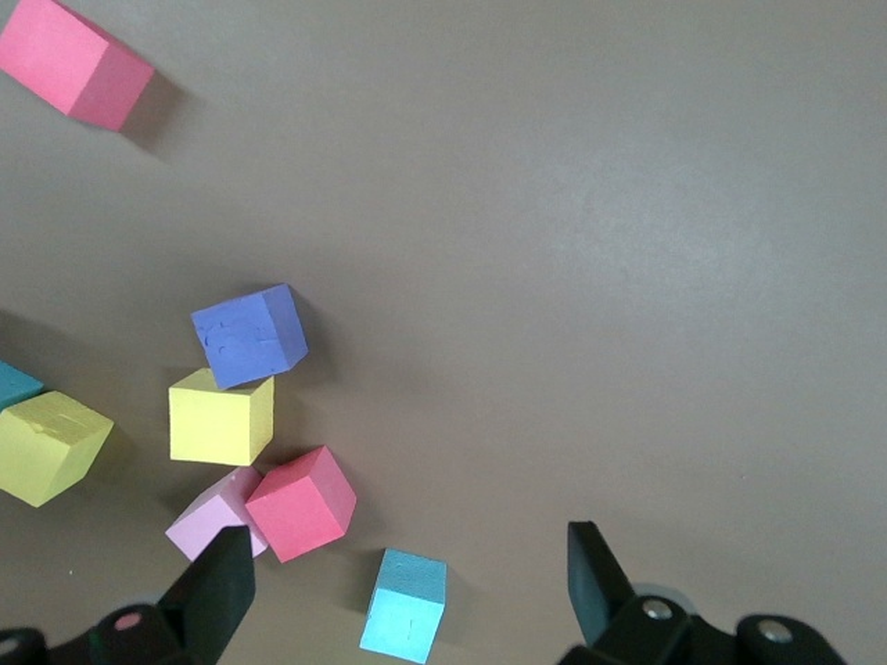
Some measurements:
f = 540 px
A gripper closing on the purple block located at (251, 335) needs an opening of about 7.5 cm.
By my estimate, the pink block located at (302, 504) is 42.8 cm from the camera.
A gripper closing on the pink block located at (302, 504) needs an opening of about 7.9 cm.
Seen from the camera, the matte yellow foam cube located at (219, 426) lies at a depth of 41.4 cm.
